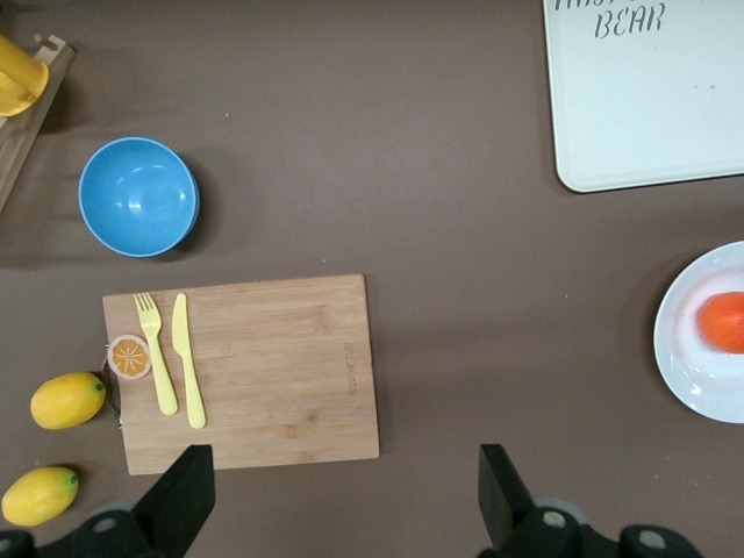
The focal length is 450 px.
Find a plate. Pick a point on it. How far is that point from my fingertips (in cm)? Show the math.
Where the fingertips would meet: pixel (347, 454), depth ≈ 16.4 cm
Plate: pixel (686, 337), depth ≈ 56.2 cm
Ahead = object depth - fingertip depth = 56.2 - 16.4 = 39.8 cm
Right of the fingertips ≈ 40.2 cm
Down from the fingertips ≈ 0.6 cm
Distance = √(ahead² + right² + down²) = √(39.8² + 40.2² + 0.6²) = 56.6 cm
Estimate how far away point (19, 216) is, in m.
0.564
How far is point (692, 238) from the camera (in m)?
0.555
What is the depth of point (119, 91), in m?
0.548
